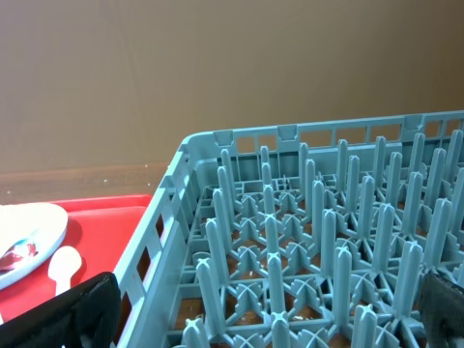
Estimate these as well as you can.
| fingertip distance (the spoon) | 36.5 centimetres |
